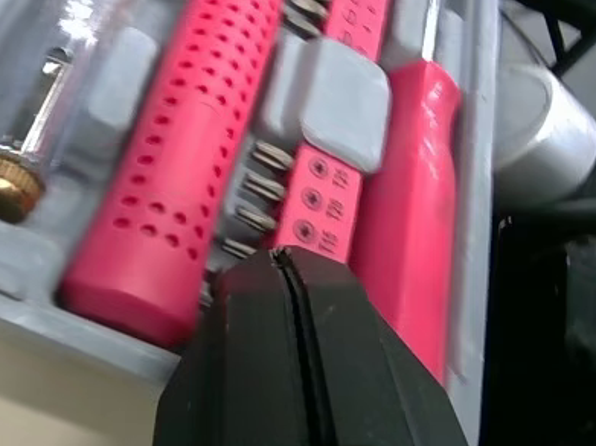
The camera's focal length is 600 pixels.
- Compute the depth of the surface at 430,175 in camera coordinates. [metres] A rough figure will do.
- Approx. 0.13 m
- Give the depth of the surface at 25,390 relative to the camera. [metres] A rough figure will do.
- Approx. 0.09 m
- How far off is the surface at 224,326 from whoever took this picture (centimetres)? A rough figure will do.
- Approx. 7 cm
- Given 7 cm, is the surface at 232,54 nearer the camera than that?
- No
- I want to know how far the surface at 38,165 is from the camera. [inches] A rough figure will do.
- Approx. 4 in
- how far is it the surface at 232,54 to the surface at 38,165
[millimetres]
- Approx. 45 mm
